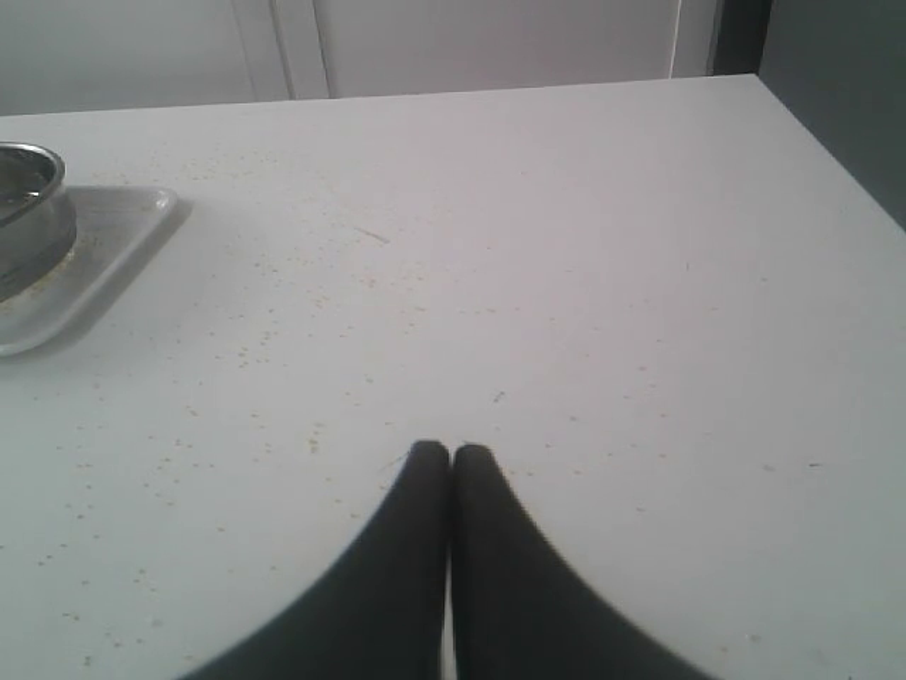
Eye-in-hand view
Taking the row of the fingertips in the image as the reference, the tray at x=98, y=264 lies above it.
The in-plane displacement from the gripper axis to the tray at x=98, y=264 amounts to 232 millimetres to the left and 65 millimetres down.
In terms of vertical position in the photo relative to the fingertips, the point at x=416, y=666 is further down.
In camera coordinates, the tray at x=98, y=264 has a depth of 472 millimetres.
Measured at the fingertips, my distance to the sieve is 417 millimetres.
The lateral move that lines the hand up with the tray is 232 millimetres to the left.
